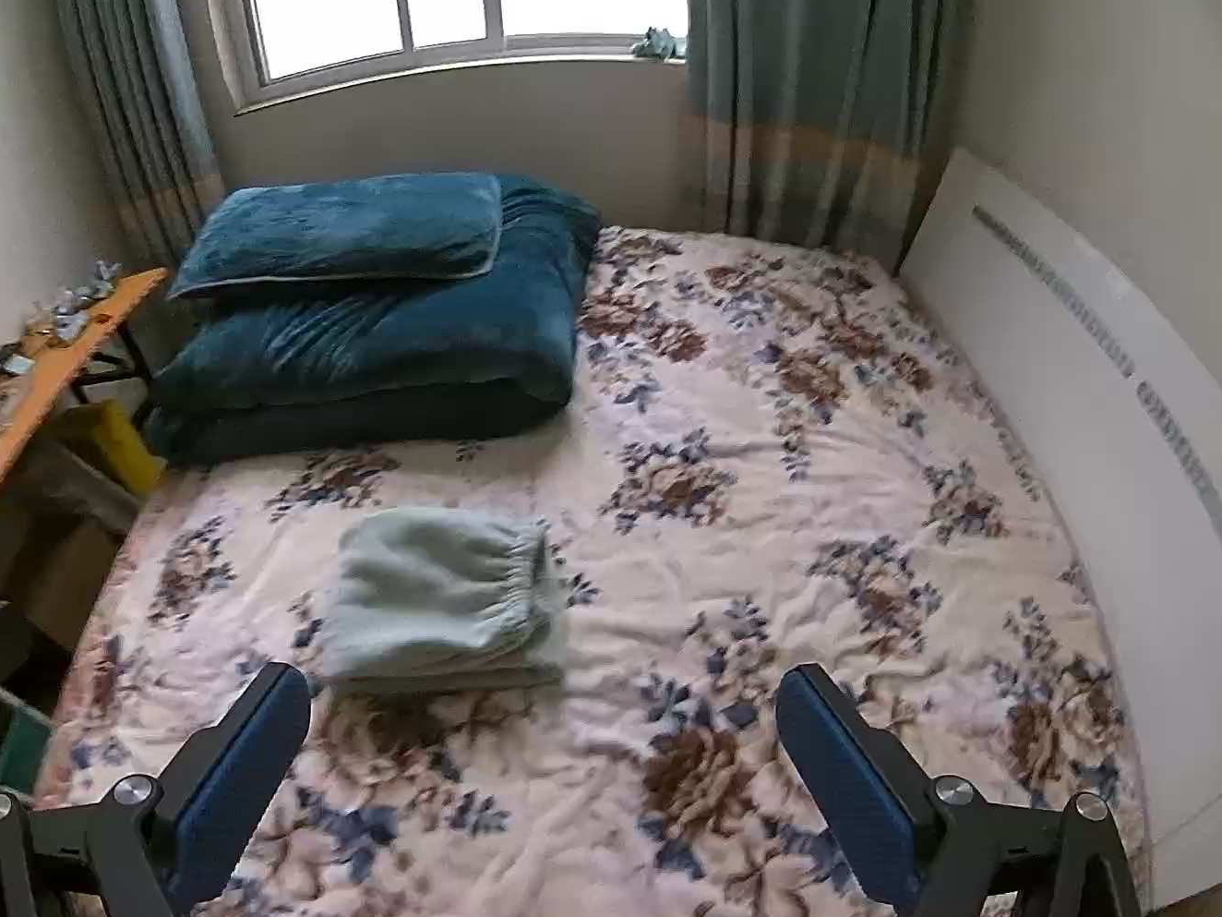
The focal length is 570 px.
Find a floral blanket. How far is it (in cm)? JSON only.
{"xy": [593, 876], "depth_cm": 57.8}
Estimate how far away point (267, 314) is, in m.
1.02
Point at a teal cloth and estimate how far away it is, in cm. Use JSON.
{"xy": [444, 597], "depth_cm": 74.1}
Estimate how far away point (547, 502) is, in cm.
96.2
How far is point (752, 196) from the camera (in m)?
1.57
